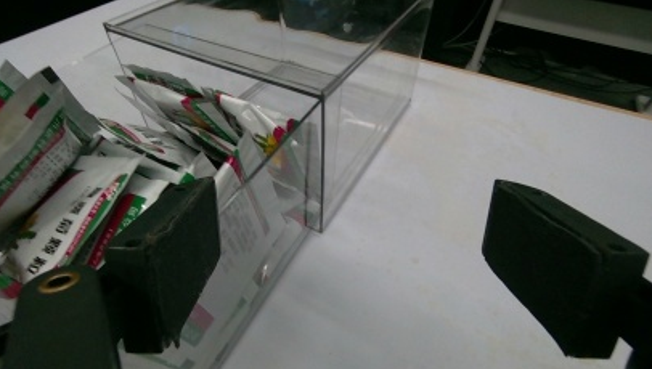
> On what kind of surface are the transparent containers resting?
They are resting on a flat, white tabletop.
> Distance of the sachets at <79, 193> from the lens?
The depth at the sachets at <79, 193> is 16.1 centimeters.
> Of pixel <29, 109> and pixel <432, 151>, which is a longer way from the camera?
Of pixel <29, 109> and pixel <432, 151>, the more remote from the camera is pixel <432, 151>.
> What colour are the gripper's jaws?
Black or very dark
> In terms of distance from the camera, does pixel <116, 220> exceed pixel <313, 287>? Write 1 for yes and 0 for no.
0
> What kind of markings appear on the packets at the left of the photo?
The packets bear printed characters along with coloured bands and patches.
> I'd like to know how much farther pixel <413, 61> is than pixel <228, 255> from where the camera is.
How much farther pixel <413, 61> is than pixel <228, 255> from the camera: 15.4 centimeters.
